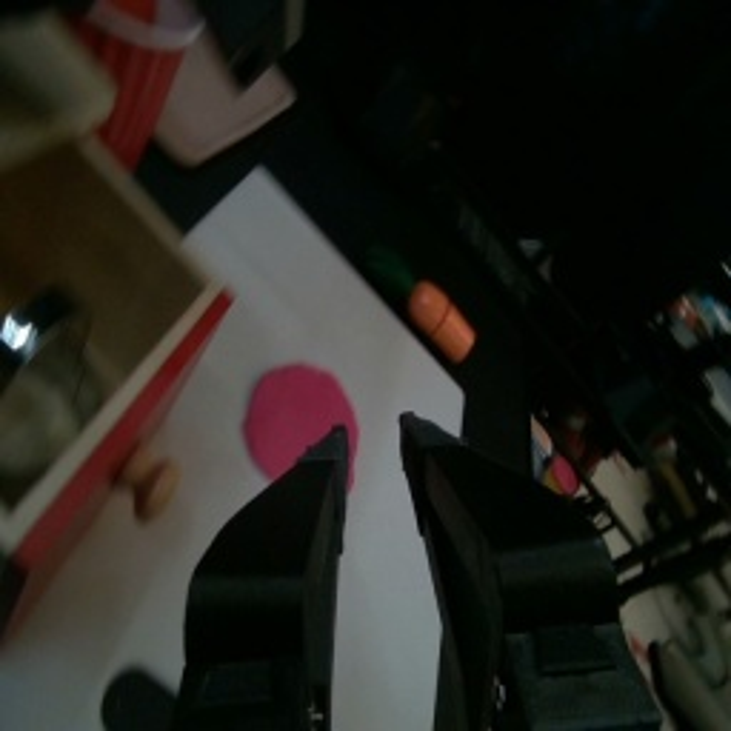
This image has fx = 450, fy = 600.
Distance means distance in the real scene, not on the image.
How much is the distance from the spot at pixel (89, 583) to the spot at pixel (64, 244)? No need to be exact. 10 centimeters
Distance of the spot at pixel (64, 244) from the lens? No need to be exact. 18 centimeters
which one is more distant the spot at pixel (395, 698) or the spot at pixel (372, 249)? the spot at pixel (372, 249)
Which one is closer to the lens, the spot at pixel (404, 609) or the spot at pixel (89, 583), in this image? the spot at pixel (89, 583)
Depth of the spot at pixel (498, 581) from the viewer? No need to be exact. 7 centimeters
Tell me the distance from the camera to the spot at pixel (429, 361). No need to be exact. 41 centimeters
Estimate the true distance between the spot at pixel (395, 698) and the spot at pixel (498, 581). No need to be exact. 20 centimeters
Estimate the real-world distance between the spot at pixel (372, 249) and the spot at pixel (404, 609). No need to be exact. 24 centimeters
